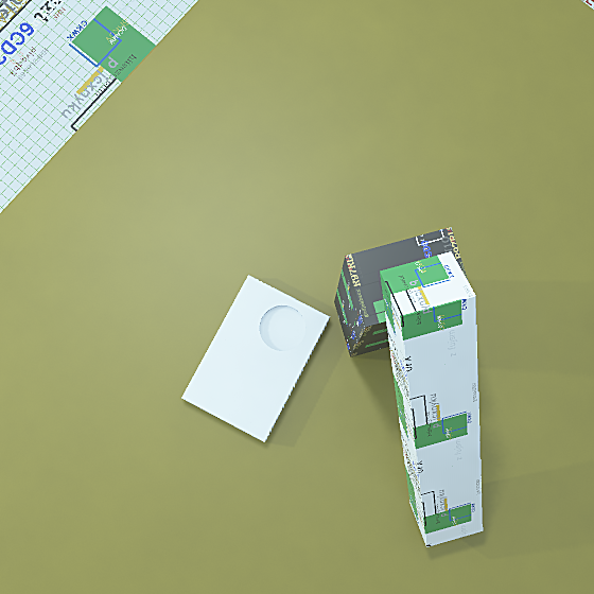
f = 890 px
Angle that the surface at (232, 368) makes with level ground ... 0°
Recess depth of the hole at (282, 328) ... 0.4 cm
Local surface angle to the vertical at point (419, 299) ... 53°
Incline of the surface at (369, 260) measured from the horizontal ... 0°
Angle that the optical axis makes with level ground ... 79°
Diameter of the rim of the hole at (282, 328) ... 3.6 cm
